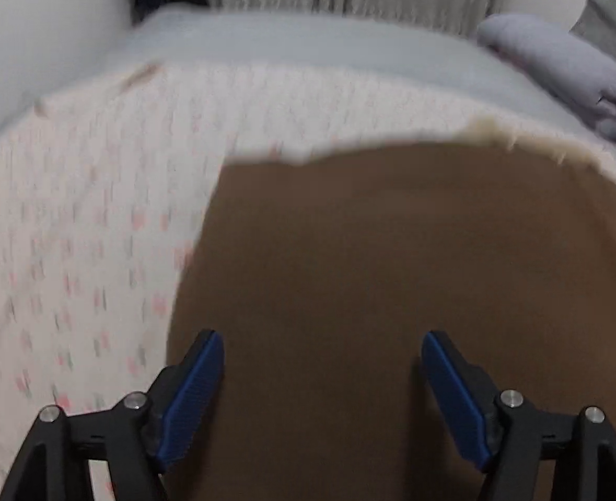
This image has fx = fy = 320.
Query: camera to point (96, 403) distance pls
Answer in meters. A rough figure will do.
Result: 0.13 meters
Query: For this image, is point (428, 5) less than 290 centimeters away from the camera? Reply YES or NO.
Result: YES
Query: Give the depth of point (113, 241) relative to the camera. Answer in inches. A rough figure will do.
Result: 8 inches
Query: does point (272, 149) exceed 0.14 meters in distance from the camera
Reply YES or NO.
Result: YES
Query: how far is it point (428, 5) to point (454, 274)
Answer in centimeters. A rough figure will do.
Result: 237 centimeters
